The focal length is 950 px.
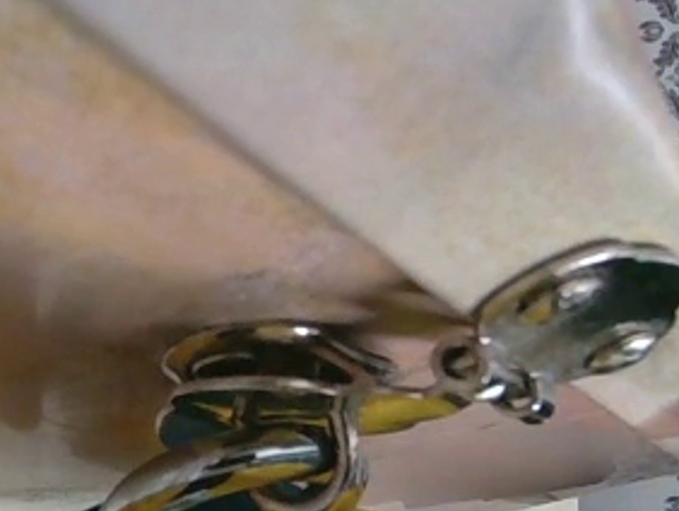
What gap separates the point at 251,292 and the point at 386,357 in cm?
1.6

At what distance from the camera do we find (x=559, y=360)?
2.90 inches

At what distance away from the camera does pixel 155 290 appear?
0.065m

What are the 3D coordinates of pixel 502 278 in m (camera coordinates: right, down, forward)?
(0.011, 0.002, 0.067)

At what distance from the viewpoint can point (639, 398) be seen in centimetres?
9.5

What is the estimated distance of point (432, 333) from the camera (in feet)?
0.240

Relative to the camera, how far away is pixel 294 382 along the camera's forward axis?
0.068 m

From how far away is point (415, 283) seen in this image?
0.066m

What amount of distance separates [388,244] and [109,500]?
0.029 meters

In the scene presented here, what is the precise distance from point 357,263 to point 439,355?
0.047 feet

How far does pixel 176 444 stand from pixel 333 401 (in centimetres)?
1.4

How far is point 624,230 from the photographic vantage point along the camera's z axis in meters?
0.064

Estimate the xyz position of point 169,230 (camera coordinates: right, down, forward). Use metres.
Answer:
(-0.011, -0.002, 0.058)

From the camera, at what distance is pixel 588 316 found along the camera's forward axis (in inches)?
2.72

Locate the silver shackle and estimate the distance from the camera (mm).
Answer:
[229,476], 69 mm
